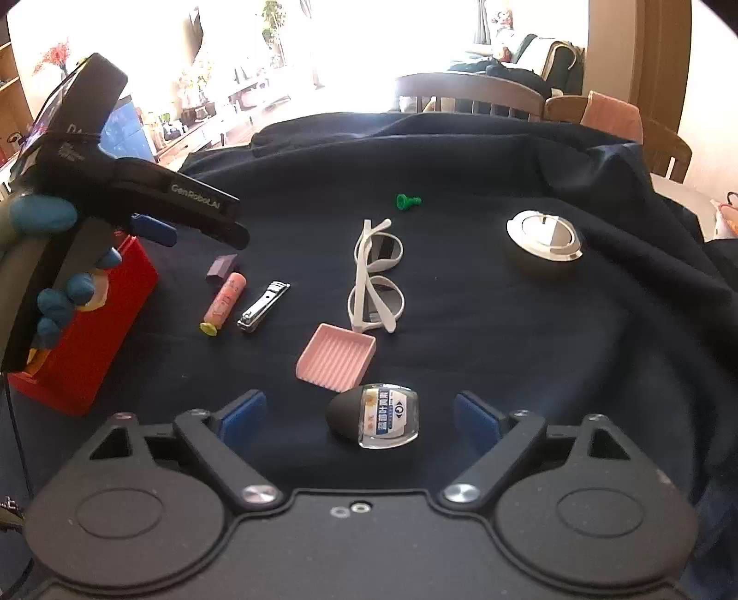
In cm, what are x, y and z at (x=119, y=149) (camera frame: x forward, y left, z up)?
(164.3, 159.8, 109.9)

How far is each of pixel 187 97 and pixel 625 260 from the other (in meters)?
3.44

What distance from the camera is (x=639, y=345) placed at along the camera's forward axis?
0.20m

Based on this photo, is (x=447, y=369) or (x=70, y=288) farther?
(x=447, y=369)

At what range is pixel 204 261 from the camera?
1.083 feet

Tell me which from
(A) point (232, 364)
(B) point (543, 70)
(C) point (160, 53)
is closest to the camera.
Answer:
(A) point (232, 364)

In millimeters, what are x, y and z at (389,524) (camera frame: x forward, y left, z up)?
(50, -4, -35)

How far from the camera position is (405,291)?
268 mm

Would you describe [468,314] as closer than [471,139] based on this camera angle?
Yes

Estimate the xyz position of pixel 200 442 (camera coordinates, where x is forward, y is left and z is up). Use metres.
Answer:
(0.071, 0.038, -0.030)

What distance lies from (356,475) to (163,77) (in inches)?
132.85

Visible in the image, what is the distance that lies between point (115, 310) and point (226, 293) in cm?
11.9

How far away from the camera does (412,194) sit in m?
0.35

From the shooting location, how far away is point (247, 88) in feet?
9.74

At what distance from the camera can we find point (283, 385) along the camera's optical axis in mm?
224

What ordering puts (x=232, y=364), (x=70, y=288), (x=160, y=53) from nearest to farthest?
(x=70, y=288) → (x=232, y=364) → (x=160, y=53)

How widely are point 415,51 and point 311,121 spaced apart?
4.16 metres

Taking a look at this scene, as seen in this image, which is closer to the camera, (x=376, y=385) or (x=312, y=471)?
(x=312, y=471)

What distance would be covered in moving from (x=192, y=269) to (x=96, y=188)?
0.633 feet

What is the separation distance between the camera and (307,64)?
11.875 ft

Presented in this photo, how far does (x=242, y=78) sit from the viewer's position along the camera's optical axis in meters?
2.92

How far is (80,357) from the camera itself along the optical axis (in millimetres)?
217

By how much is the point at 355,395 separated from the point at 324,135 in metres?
0.36
